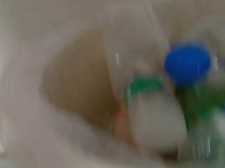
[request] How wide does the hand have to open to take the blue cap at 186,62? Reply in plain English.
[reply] The breadth of the blue cap at 186,62 is about 3.3 centimeters.
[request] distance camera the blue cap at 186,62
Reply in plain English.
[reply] The camera is separated from the blue cap at 186,62 by 23.1 centimeters.
